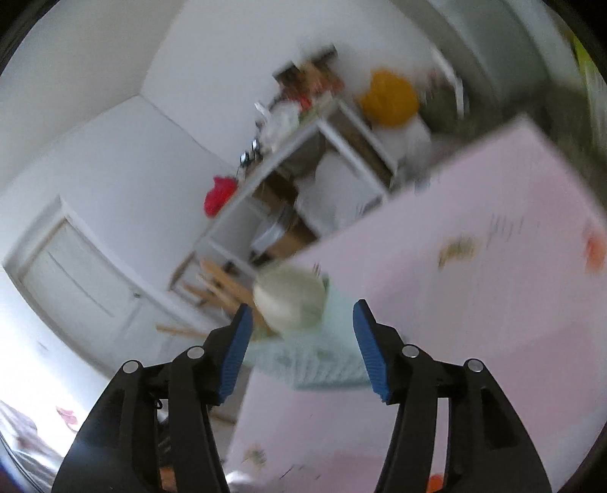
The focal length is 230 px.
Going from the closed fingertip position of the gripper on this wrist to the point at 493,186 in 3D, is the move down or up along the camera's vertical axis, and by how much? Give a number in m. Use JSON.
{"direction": "up", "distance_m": 0.131}

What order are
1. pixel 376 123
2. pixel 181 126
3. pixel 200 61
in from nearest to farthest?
pixel 376 123 < pixel 200 61 < pixel 181 126

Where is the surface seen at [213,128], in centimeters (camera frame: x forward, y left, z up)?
(218.8, 94.8, 134.1)

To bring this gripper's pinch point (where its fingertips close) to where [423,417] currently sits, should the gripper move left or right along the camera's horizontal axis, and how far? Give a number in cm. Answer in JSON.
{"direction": "right", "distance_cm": 3.4}

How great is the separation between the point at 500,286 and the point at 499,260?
0.034 metres

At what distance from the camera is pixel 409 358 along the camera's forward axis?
0.072 metres

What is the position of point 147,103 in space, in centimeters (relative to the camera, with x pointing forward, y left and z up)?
(202.8, 190.6, 184.7)

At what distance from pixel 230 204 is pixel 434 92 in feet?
5.068

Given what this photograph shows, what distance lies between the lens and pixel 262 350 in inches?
8.29

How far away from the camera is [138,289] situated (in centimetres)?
166.9

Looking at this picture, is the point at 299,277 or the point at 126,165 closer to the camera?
the point at 299,277

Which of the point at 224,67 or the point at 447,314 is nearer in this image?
the point at 447,314

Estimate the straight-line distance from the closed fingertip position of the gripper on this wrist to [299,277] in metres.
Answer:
0.069

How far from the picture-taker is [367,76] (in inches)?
56.62

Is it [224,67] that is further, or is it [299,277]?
[224,67]

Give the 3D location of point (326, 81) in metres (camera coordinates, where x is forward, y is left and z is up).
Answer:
(1.319, -0.186, 1.185)

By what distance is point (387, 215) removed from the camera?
1.413 ft

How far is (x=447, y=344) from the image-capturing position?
0.193m

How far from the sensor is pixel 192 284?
5.800ft

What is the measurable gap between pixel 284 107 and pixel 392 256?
33.51 inches

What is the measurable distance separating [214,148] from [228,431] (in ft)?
8.784

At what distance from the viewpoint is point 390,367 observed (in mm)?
72

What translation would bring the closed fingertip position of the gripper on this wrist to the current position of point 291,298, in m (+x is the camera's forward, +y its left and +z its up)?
(0.058, 0.008, -0.001)

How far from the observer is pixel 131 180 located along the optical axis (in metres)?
1.696

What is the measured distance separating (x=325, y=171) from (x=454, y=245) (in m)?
1.282

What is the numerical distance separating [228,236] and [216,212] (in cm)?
79.0

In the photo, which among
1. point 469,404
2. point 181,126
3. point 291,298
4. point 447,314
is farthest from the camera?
point 181,126
